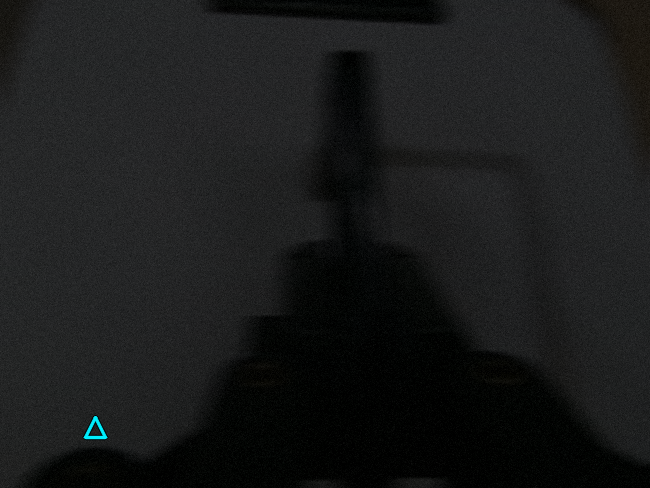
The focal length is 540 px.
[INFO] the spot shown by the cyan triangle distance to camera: 4.2 inches
